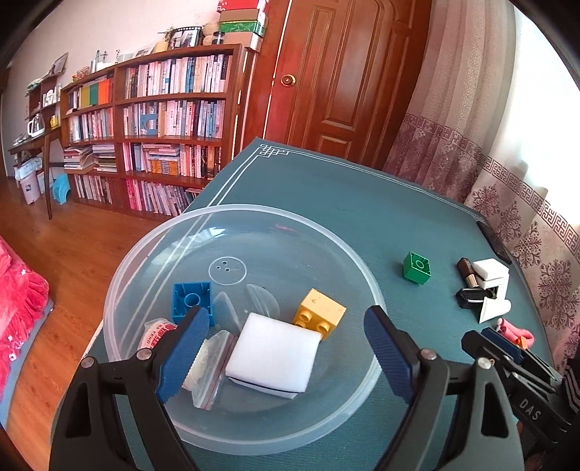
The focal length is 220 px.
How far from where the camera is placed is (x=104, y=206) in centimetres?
132.2

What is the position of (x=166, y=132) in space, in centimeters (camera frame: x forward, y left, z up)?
(100.8, 67.5, 65.4)

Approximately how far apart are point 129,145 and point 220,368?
1.518m

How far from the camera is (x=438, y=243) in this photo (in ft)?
1.076

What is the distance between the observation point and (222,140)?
3.248 feet

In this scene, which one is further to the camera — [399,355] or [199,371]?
[199,371]

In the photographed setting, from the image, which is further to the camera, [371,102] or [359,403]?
[371,102]

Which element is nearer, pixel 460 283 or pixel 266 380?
pixel 266 380

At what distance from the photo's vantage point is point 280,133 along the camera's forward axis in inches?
43.30

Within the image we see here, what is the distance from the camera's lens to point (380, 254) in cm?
27.5

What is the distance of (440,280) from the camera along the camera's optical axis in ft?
0.851

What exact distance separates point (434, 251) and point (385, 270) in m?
0.134

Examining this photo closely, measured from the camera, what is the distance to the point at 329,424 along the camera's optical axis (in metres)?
0.095

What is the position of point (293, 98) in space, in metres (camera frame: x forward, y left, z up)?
(0.963, -0.040, 0.771)

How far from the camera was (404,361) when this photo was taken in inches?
2.61

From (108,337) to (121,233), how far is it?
1453mm

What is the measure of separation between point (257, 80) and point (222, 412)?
129.0cm
